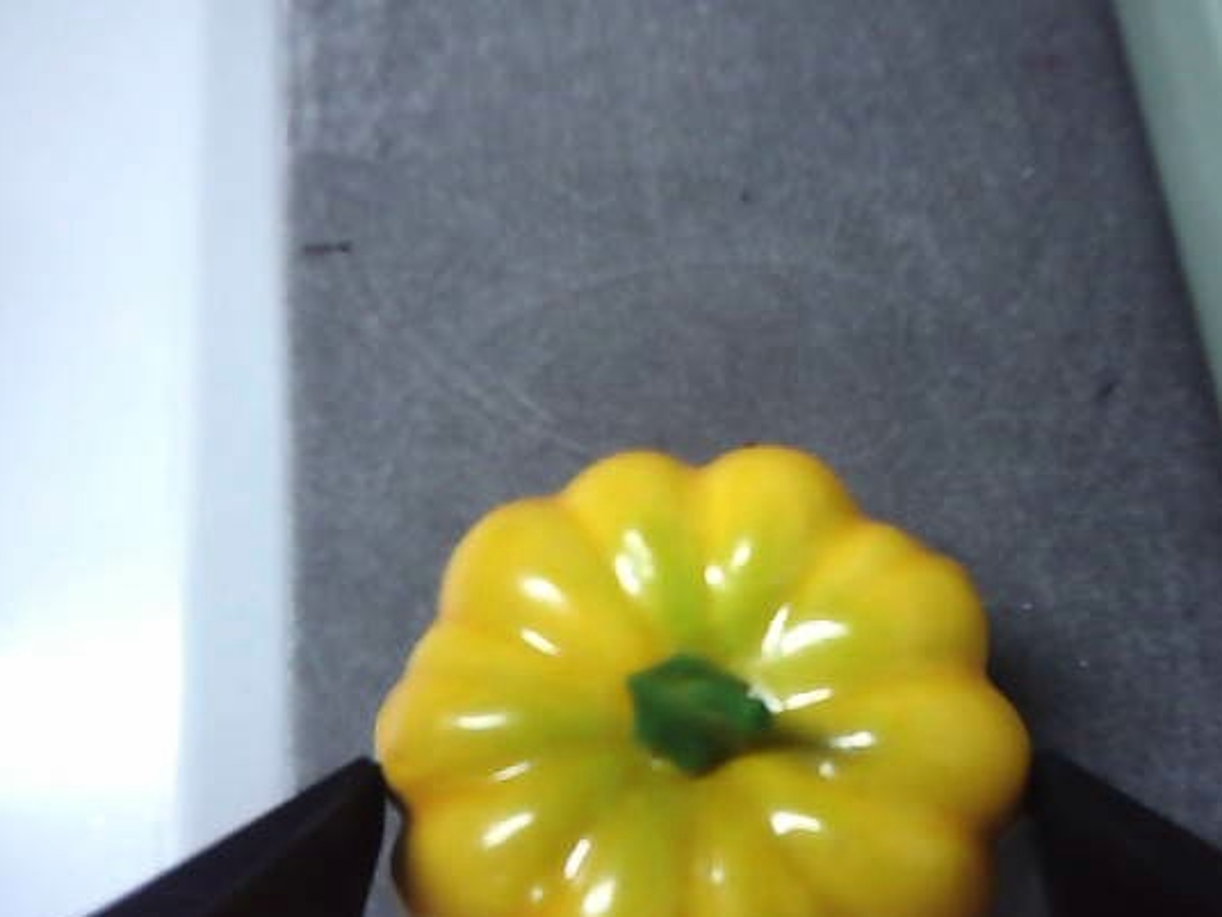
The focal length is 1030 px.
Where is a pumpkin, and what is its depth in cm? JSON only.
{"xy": [701, 756], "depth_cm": 10.2}
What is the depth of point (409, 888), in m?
0.104
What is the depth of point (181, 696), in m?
0.169
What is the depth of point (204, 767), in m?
0.166
